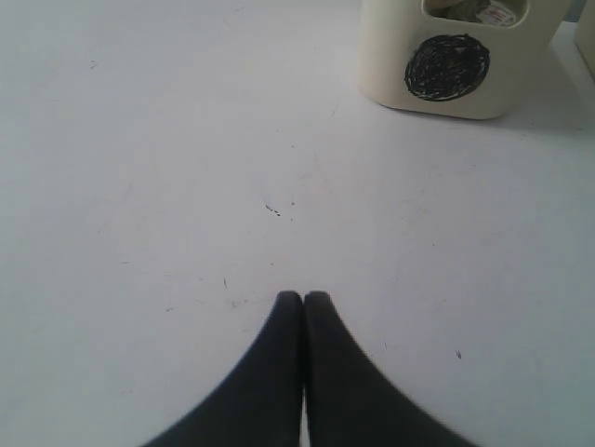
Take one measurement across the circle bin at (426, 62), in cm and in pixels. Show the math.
Actual size ≈ 13.6 cm
Edge pixels: (360, 59), (538, 59)
Size in the image = 538 - 360 = 178 px
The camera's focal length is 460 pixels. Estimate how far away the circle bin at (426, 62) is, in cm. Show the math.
Distance = focal length × actual size / size in the image = 460 × 13.6 / 178 = 35.1 cm
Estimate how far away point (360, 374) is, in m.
0.079
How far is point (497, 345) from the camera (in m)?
0.248
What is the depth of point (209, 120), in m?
0.384
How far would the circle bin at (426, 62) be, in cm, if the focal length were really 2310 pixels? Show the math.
Distance = focal length × actual size / size in the image = 2310 × 13.6 / 178 = 176.5 cm
